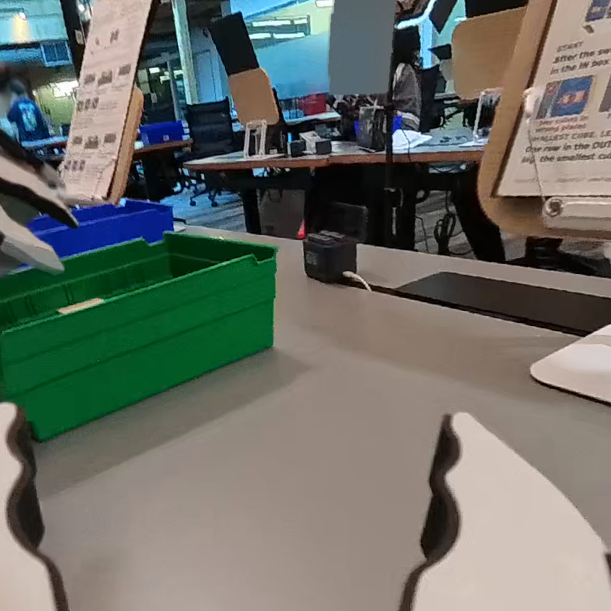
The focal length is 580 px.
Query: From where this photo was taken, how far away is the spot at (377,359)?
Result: approximately 22.6 inches
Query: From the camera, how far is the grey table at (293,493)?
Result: approximately 14.5 inches
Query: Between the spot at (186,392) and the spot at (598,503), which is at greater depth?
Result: the spot at (186,392)
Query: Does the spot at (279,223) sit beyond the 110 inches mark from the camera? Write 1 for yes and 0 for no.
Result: 1
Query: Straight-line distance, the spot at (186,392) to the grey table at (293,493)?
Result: approximately 7.8 inches
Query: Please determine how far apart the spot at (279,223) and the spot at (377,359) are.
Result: approximately 129.0 inches
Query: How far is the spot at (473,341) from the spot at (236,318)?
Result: approximately 9.2 inches
